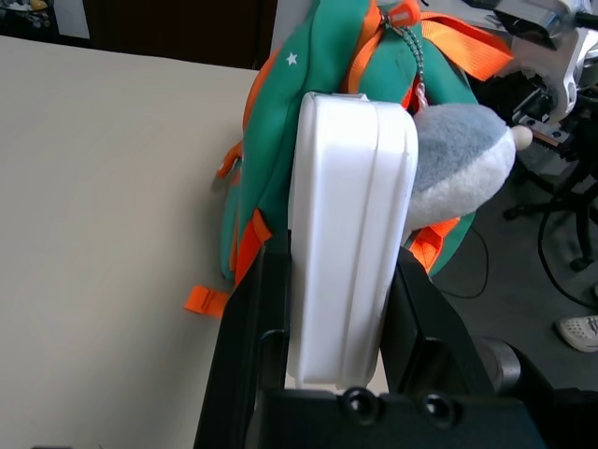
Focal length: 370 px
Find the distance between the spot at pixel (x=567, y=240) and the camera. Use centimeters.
185.5 centimeters
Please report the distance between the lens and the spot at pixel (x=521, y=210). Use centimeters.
191.7 centimeters
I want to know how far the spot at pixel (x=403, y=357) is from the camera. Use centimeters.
9.1 centimeters
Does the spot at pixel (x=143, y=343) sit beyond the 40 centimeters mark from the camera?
no
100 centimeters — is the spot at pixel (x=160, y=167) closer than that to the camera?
yes
